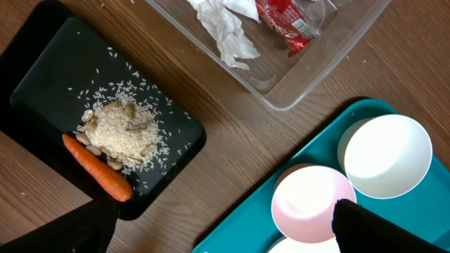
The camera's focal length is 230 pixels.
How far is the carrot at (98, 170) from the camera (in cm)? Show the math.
Actual size: about 13.1 cm
Edges: (62, 137), (129, 197)
Size in pixels = sqrt((129 - 62)^2 + (197 - 137)^2) = 90 px
Distance = focal length * actual size / size in pixels = 230 * 13.1 / 90 = 33.5 cm
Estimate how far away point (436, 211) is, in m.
0.374
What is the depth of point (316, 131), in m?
0.349
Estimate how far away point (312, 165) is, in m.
0.309
